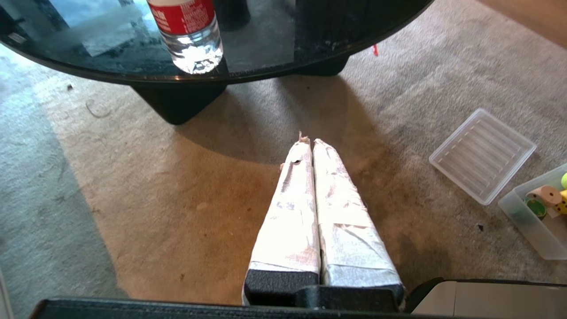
> quick check: the surface at column 440, row 24 or the surface at column 454, row 190 closer to cam?
a. the surface at column 454, row 190 b. the surface at column 440, row 24
a. the surface at column 454, row 190
> How far off is the surface at column 454, row 190 from the surface at column 440, row 24?
a. 137.4 centimeters b. 17.3 centimeters c. 68.8 centimeters d. 34.5 centimeters
c. 68.8 centimeters
> Straight-line distance, the surface at column 272, row 103 to the surface at column 538, row 300?
a. 7.2 centimeters b. 15.7 centimeters c. 34.1 centimeters d. 74.1 centimeters
d. 74.1 centimeters
> Work out how far the surface at column 512, row 72 is from the camera's viewpoint.
a. 135.3 centimeters b. 48.1 centimeters c. 67.9 centimeters d. 95.8 centimeters
d. 95.8 centimeters
> By how much does the camera's distance to the surface at column 272, row 103 exceed its distance to the surface at column 327, row 32?
a. 49.5 centimeters b. 109.6 centimeters c. 73.7 centimeters
a. 49.5 centimeters
> Ranking the surface at column 134, row 133 and the surface at column 538, row 300 by distance from the camera, which comes out farther?
a. the surface at column 134, row 133 b. the surface at column 538, row 300
a. the surface at column 134, row 133
> Compute the norm of the vector from the surface at column 512, row 72 to the surface at column 134, row 133.
a. 262.7 centimeters b. 124.4 centimeters
b. 124.4 centimeters
